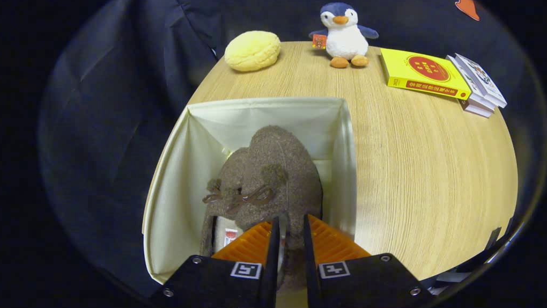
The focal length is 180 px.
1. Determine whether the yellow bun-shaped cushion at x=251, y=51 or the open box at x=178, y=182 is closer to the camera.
The open box
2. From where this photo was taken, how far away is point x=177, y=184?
20.3 centimeters
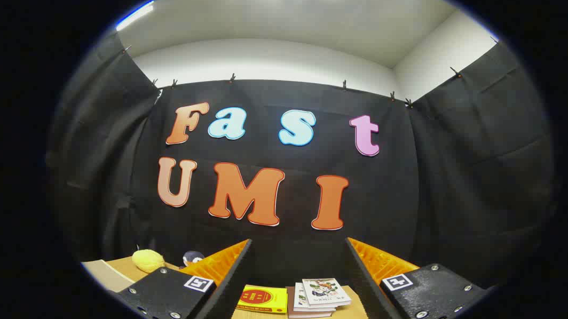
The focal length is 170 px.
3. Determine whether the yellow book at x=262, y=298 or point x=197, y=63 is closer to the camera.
The yellow book at x=262, y=298
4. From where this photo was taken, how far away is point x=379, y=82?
211.6 centimeters
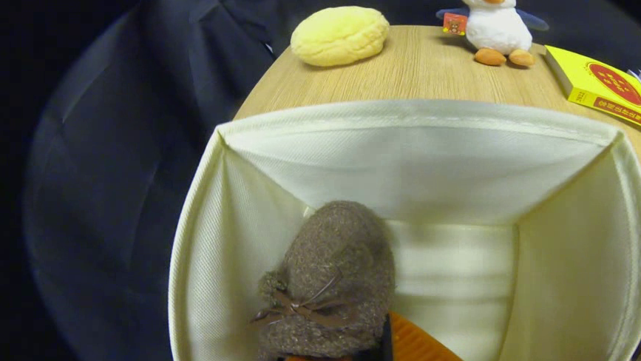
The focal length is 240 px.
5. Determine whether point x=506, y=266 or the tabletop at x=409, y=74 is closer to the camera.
Point x=506, y=266
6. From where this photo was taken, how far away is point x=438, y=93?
29.2 centimeters
